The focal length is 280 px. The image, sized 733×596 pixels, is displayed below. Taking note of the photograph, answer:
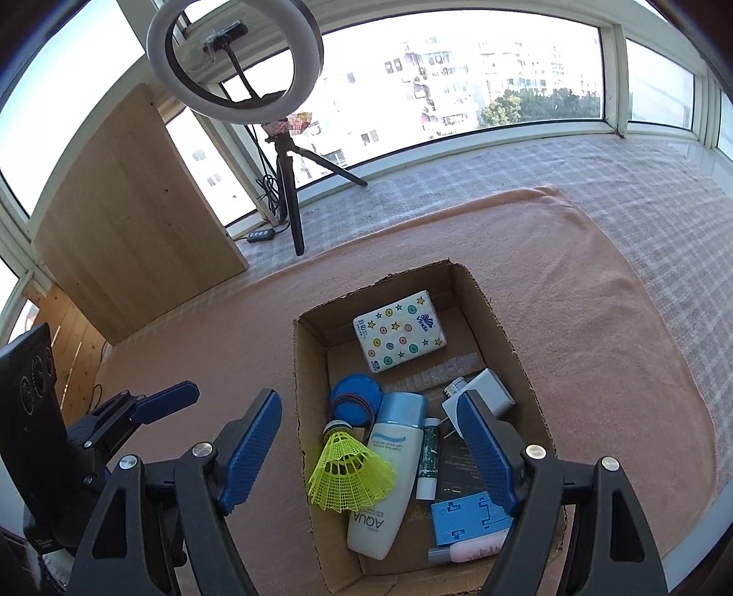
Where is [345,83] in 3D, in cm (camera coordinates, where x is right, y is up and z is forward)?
(-4.2, 43.2, 38.7)

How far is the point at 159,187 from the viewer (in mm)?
339

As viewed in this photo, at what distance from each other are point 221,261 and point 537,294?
0.493 metres

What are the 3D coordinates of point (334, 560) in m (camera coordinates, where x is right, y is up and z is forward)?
(-0.025, -0.181, 0.152)

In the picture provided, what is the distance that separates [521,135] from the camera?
448 mm

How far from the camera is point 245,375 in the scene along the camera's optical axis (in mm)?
340

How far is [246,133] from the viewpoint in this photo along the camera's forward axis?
0.401 meters

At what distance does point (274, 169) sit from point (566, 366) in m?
0.555

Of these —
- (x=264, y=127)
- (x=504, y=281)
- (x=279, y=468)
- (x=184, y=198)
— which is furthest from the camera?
(x=184, y=198)

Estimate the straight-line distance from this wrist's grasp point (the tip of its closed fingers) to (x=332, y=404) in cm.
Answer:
13.9

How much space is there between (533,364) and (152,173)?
1.947 ft

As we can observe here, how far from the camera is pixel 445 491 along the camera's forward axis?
19.1 centimetres

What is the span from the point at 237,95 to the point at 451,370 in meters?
0.469

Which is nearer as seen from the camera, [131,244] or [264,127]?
[264,127]

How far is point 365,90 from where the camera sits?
0.402m

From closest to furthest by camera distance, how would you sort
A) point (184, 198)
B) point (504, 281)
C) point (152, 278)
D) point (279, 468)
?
1. point (279, 468)
2. point (504, 281)
3. point (184, 198)
4. point (152, 278)

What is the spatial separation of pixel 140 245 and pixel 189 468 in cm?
54.5

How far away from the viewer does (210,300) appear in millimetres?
467

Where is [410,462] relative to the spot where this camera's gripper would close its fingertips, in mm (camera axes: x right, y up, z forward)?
(31, -74, 65)

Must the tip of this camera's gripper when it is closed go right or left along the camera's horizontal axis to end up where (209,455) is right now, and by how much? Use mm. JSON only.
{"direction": "left", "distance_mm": 49}

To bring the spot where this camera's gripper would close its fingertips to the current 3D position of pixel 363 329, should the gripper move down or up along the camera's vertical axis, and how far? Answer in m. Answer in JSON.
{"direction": "up", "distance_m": 0.025}

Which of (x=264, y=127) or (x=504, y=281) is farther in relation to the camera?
(x=264, y=127)

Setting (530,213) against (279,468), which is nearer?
(279,468)

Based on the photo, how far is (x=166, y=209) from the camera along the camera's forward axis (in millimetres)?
369

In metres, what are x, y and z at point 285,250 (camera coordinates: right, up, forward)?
(-0.143, 0.116, 0.466)

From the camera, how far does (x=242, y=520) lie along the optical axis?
0.756 ft

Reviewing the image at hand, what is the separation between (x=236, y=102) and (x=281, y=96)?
8.7 centimetres
